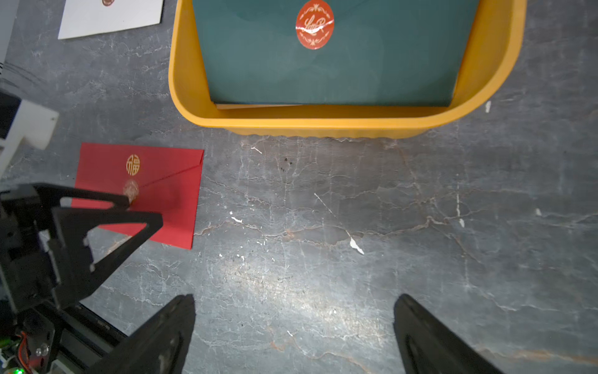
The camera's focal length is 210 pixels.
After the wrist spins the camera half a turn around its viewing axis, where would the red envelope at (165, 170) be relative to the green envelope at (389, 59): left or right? right
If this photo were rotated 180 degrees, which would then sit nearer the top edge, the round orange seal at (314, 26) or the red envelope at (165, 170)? the red envelope
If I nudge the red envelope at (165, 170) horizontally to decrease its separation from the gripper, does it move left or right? right
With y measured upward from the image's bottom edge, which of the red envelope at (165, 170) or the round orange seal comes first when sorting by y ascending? the red envelope
